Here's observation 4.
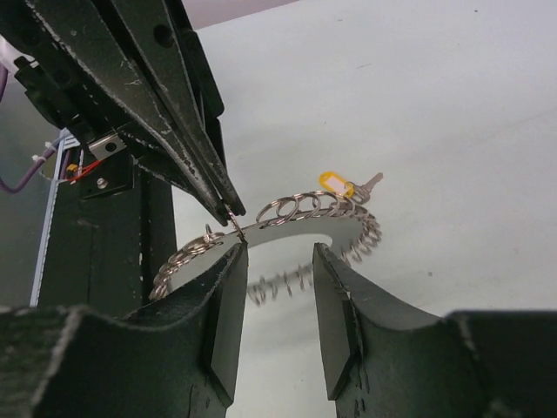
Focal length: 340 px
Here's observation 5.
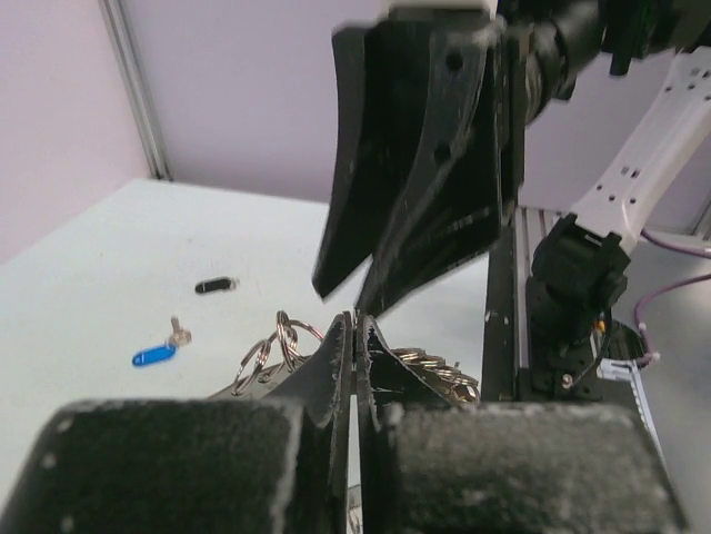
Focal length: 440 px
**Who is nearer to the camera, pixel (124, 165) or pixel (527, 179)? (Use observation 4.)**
Pixel (527, 179)

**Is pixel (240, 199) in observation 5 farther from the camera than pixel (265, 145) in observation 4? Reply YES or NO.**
YES

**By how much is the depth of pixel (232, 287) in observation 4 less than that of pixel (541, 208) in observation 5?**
66.2 centimeters

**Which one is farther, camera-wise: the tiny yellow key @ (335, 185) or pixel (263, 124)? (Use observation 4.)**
Pixel (263, 124)

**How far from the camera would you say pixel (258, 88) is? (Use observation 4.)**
52.1 centimeters

